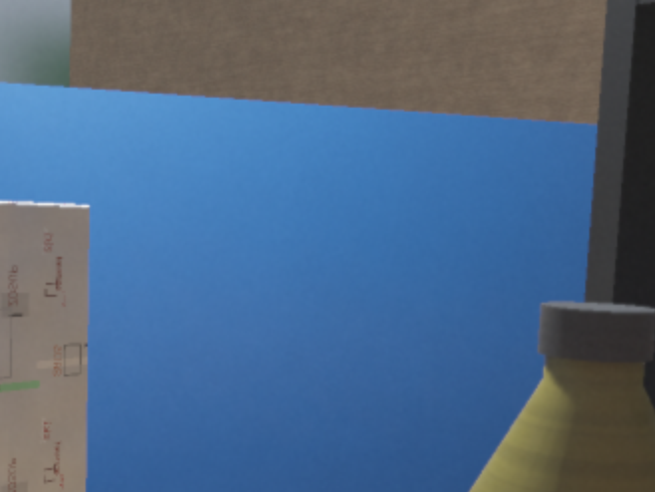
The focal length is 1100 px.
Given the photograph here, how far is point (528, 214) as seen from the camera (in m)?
1.023

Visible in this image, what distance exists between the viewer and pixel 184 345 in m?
0.945

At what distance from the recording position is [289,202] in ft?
3.166

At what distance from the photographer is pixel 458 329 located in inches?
39.75

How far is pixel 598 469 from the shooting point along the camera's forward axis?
0.271 metres

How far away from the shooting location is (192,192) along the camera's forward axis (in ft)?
3.094
